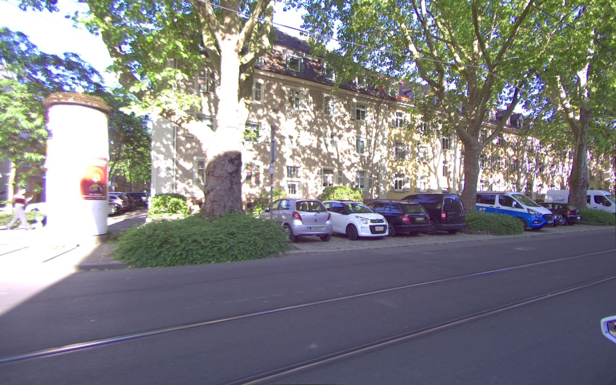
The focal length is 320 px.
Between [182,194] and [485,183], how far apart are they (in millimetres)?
34135

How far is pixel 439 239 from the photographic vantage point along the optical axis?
473 inches

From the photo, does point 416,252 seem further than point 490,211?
No

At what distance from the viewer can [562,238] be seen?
12.8m

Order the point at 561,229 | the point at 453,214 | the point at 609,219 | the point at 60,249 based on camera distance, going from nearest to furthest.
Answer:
the point at 60,249, the point at 453,214, the point at 561,229, the point at 609,219

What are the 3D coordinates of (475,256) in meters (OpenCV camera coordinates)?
(4.33, 1.57, 8.28)

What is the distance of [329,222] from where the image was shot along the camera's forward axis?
11.0m

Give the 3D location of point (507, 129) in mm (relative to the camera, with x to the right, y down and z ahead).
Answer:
(25069, -7988, 40207)

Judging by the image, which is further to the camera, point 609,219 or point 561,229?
point 609,219

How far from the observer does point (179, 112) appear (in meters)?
10.7

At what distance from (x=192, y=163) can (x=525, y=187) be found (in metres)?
42.6

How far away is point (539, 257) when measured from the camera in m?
8.20

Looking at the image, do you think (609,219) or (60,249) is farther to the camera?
(609,219)

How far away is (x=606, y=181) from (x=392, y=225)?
2482 inches

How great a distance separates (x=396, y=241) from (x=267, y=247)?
197 inches

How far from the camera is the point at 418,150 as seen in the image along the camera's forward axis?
32.1 meters

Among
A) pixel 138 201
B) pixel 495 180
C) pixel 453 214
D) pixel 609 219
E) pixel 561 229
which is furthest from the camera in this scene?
pixel 495 180

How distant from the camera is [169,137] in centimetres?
1999

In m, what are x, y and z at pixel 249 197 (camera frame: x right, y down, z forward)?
(-4.38, 0.16, 22.69)

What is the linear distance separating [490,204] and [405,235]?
8.51m

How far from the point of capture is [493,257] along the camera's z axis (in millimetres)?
8238

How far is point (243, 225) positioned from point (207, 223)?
1.06 m

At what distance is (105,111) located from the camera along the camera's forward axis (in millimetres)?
9679
